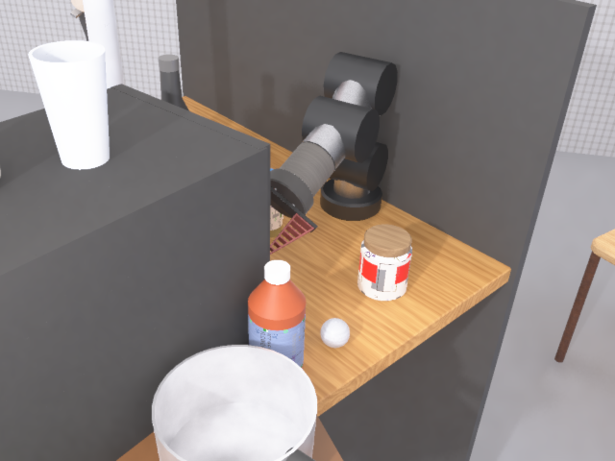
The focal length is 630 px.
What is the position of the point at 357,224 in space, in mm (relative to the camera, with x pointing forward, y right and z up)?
(1124, 89, 11)

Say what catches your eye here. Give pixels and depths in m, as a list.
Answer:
- bottle (278, 313): 0.733 m
- cup (75, 100): 0.597 m
- jar (384, 262): 0.903 m

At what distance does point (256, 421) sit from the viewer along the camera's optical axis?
74.7 cm

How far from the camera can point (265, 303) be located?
736mm

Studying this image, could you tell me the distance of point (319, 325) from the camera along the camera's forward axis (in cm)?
89.9

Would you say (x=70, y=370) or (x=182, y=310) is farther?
(x=182, y=310)

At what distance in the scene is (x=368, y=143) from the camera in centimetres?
99.1

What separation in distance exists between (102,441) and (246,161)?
1.098ft

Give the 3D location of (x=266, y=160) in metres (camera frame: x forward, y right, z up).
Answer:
(0.707, -0.046, 0.078)

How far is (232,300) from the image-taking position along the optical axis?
757 mm

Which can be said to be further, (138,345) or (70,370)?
(138,345)

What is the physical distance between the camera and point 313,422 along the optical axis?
63.6cm

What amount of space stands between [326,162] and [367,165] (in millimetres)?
154

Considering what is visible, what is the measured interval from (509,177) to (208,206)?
521 mm

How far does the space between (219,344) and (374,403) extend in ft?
2.557

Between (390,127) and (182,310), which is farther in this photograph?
(390,127)

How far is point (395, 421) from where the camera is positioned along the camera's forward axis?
4.661ft

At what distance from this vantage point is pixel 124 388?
0.663 m
